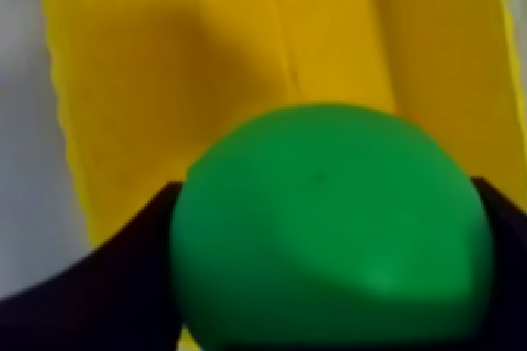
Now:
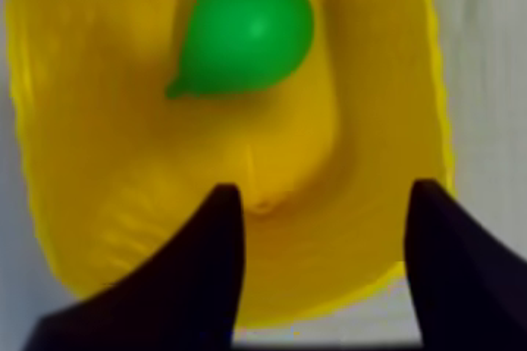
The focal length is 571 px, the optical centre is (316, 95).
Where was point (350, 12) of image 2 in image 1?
[405, 10]
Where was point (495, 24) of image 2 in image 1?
out of view
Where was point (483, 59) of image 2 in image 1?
out of view
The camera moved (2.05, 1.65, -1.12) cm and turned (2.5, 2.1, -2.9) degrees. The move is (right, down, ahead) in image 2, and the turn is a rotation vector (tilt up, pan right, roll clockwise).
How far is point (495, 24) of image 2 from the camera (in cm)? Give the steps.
Match in image 1: out of view, so can't triangulate
Depth by eye: about 34.8 cm
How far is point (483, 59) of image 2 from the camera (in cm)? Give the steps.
Match in image 1: out of view, so can't triangulate
Depth by eye: about 34.9 cm
